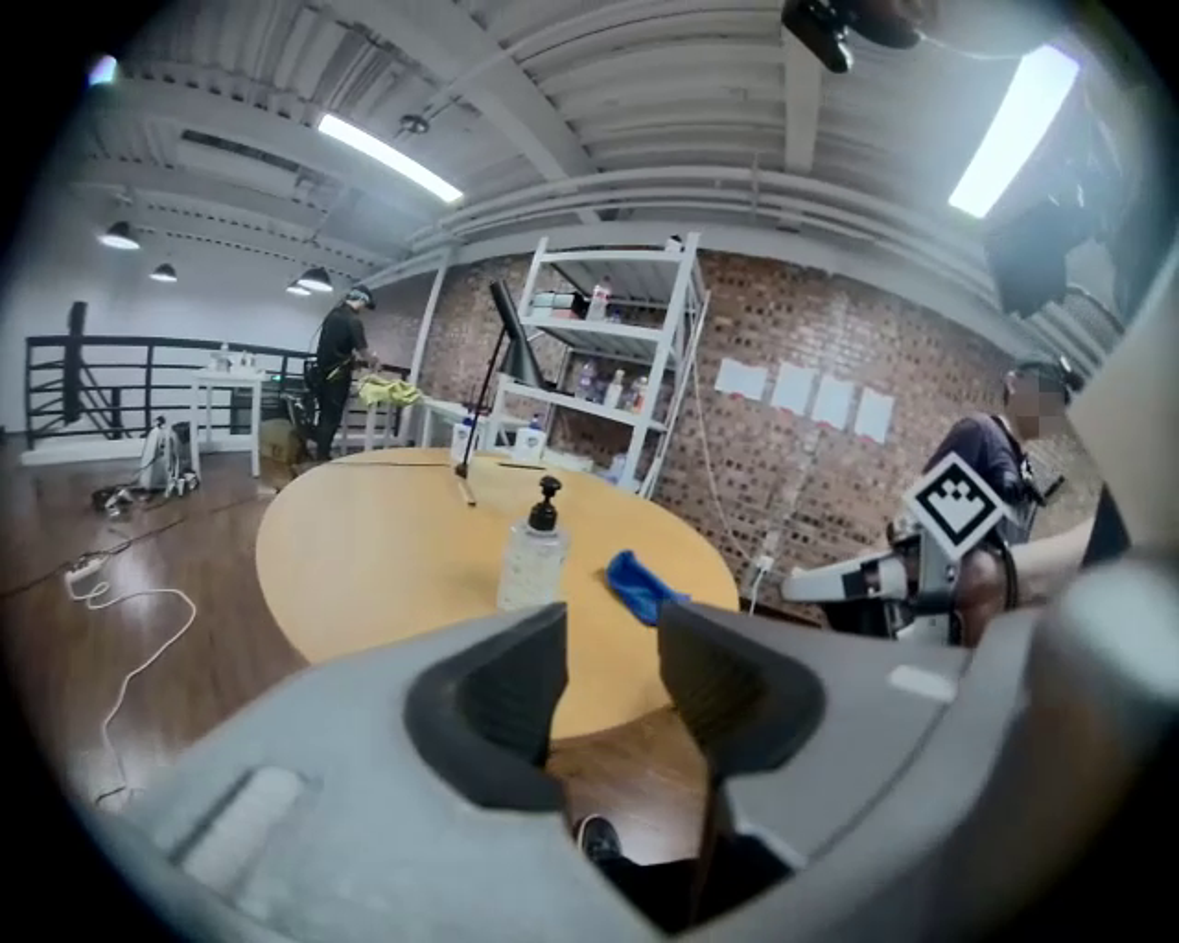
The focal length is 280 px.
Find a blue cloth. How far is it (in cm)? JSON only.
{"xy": [629, 577], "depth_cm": 39.9}
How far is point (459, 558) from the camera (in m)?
0.374
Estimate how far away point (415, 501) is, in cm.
48.2
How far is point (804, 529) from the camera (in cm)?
144.1
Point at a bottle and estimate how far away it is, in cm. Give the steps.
Position in the image: (538, 546)
Opposite edges: (509, 540), (565, 550)
Apparent span = √((565 − 509)² + (550 − 540)²) = 57 px
True span ≈ 6.1 cm
Depth = focal length × true span / apparent span = 280 × 6.1 / 57 = 30.0 cm
